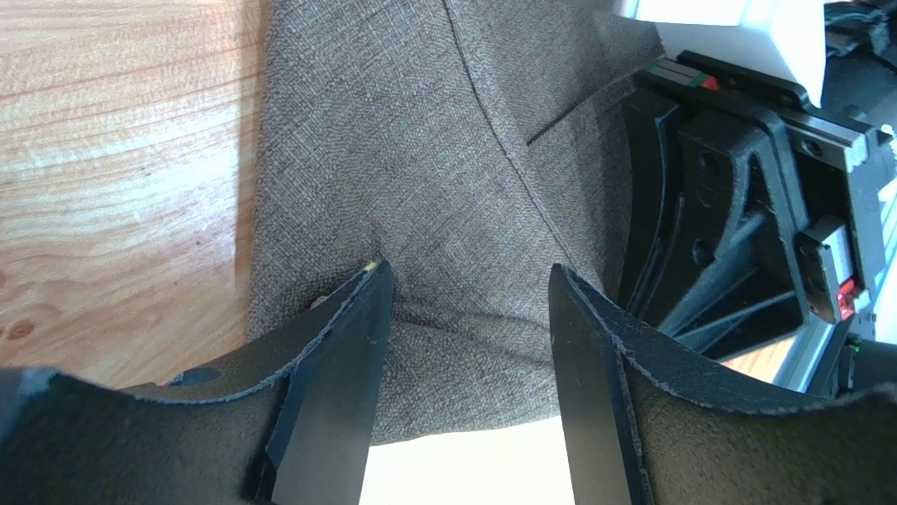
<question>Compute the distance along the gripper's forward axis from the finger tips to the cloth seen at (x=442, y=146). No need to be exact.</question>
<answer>Approximately 2 inches.</answer>
